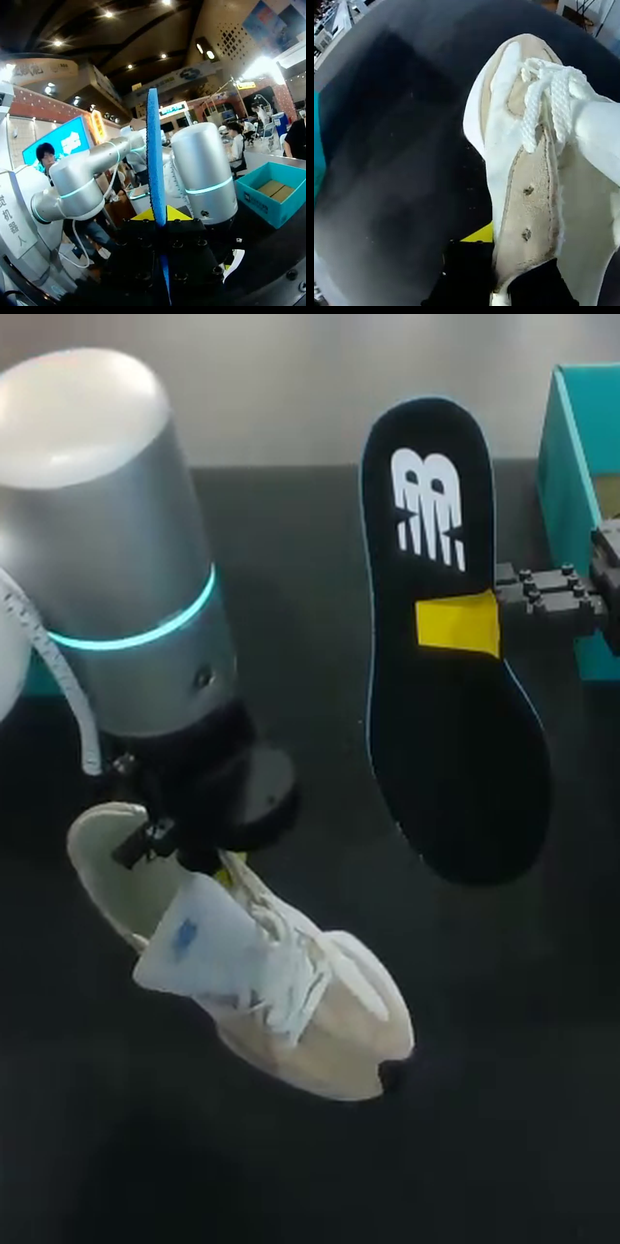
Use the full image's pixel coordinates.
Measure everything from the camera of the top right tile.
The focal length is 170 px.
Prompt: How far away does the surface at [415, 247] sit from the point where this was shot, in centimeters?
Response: 22.9 cm

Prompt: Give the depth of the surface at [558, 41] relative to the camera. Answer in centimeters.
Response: 22.9 cm

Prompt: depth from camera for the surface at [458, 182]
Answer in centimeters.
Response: 22.8 cm

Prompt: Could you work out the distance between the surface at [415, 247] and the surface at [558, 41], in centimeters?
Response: 43.5 cm

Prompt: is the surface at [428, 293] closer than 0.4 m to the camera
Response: yes

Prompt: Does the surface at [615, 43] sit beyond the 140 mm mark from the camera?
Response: yes

